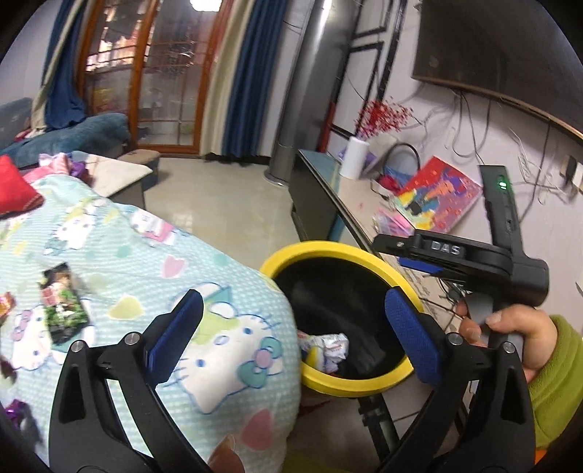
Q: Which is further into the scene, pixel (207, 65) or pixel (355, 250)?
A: Pixel (207, 65).
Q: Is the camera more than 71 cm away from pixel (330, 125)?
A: Yes.
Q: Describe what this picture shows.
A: A black gripper points into a room with a patterned bed, a yellow-rimmed black tub, a dark-topped cabinet and a hand holding a black device on the right.
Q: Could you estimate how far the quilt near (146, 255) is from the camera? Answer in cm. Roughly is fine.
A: Roughly 22 cm.
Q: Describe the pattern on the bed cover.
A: It is pale with a printed pattern of purple, pink and yellowish patches.
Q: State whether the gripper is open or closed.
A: The gripper is open, with a wide gap between its two black jaws.
